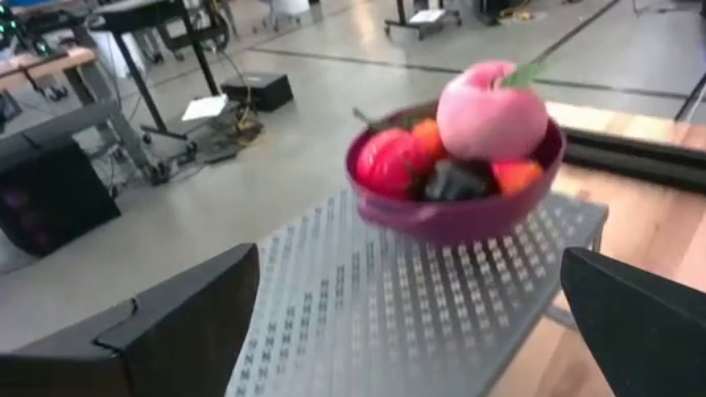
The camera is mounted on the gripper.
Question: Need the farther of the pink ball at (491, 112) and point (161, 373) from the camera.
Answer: pink ball at (491, 112)

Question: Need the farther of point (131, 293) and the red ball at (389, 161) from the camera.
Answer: point (131, 293)

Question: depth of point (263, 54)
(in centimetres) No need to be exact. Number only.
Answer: 459

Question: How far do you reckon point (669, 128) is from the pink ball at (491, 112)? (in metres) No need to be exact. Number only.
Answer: 0.50

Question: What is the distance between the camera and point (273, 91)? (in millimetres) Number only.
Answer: 3298

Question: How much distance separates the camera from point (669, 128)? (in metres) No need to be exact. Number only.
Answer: 0.60

